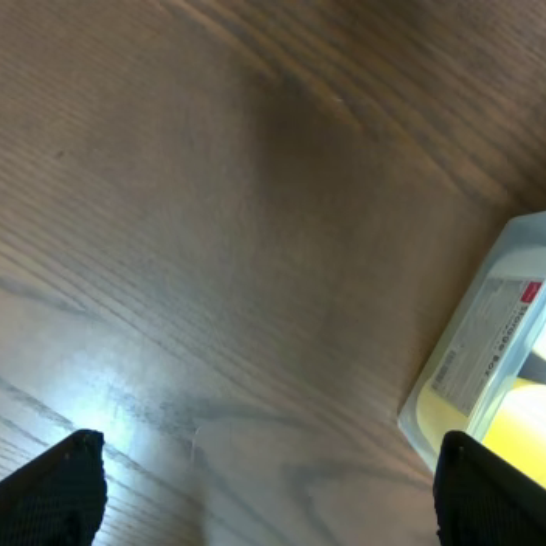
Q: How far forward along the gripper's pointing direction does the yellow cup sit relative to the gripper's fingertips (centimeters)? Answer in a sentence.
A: The fingertips would draw level with the yellow cup after a forward move of 12 cm.
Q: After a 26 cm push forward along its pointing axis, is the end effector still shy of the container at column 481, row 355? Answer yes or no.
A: no
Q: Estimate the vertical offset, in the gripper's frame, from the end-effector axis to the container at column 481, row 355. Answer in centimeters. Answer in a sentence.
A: The up/down move of the end effector in its own frame that lines it up with the container at column 481, row 355 is 8 cm down.
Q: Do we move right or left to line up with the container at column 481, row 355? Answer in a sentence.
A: In the photo, the container at column 481, row 355 is found to the right of the gripper.
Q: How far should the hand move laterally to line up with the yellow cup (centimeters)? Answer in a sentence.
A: The horizontal offset in the image from the tool tip to the yellow cup is 14 cm right.
